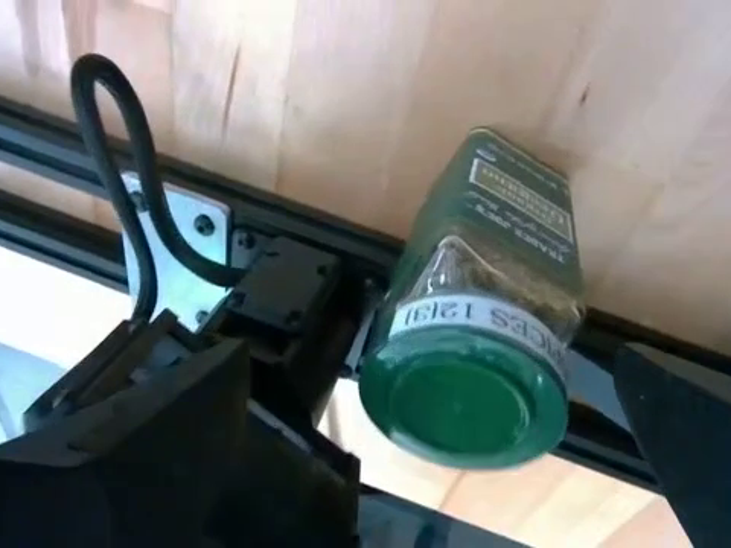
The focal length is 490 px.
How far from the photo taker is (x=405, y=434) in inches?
4.46

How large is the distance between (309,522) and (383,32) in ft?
0.501

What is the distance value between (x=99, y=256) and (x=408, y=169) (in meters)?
0.157

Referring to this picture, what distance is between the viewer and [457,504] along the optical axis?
0.318 meters

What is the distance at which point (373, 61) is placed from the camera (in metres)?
0.176

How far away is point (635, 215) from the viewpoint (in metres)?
0.182

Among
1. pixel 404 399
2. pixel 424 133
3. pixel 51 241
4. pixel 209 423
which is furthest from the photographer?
pixel 51 241

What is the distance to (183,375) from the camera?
0.086 meters

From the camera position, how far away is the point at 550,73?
16.3cm

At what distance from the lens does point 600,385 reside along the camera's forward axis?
7.23 inches

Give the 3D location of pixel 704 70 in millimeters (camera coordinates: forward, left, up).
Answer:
(151, -106, 64)

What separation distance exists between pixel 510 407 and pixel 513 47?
120mm

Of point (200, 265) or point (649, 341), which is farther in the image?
point (649, 341)

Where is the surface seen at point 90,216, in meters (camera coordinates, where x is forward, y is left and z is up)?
(0.245, 0.136, 0.028)

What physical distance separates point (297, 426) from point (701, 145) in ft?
0.536

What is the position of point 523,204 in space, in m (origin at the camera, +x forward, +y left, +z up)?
(0.143, -0.046, 0.020)

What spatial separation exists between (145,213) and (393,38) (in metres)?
0.117

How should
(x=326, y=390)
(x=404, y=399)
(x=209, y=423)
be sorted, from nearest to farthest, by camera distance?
(x=209, y=423)
(x=404, y=399)
(x=326, y=390)

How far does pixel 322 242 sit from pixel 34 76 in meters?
0.147

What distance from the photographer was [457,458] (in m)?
0.113

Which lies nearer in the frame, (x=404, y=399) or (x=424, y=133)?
(x=404, y=399)

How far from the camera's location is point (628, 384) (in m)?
0.100

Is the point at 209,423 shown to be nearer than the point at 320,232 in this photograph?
Yes
